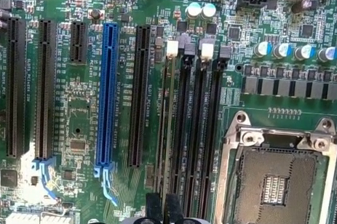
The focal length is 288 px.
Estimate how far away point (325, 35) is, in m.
0.182
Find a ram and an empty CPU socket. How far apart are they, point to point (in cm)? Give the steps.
Ram: pixel (162, 126), depth: about 19.1 cm
Empty CPU socket: pixel (278, 184), depth: about 19.3 cm
Gap in the image plane: about 8.8 cm
Depth gap = 19.3 - 19.1 = 0.2 cm
Distance = sqrt(gap in the image plane^2 + depth gap^2) = sqrt(8.8^2 + 0.2^2) = 8.8 cm
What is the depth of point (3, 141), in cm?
19.9
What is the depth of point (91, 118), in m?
0.194
